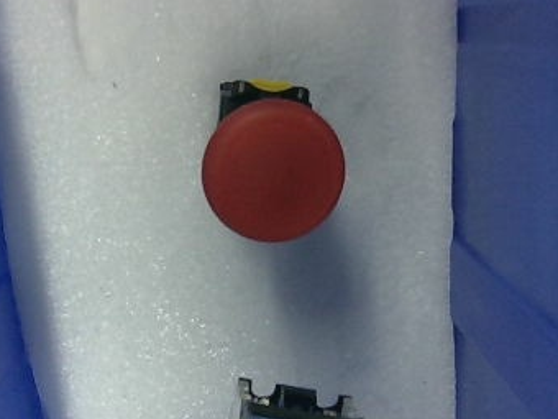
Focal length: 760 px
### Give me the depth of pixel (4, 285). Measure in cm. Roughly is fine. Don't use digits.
twenty-eight centimetres

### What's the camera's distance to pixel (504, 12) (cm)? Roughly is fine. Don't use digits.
twenty-three centimetres

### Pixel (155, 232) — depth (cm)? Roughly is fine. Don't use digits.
twenty-nine centimetres

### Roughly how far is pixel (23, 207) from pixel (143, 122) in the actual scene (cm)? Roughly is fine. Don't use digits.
six centimetres

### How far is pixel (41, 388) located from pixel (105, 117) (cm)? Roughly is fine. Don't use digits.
eleven centimetres

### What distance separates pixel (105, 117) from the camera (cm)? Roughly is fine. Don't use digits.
twenty-eight centimetres

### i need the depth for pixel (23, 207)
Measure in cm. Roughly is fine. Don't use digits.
twenty-eight centimetres

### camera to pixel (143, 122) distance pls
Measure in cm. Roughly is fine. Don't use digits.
twenty-eight centimetres

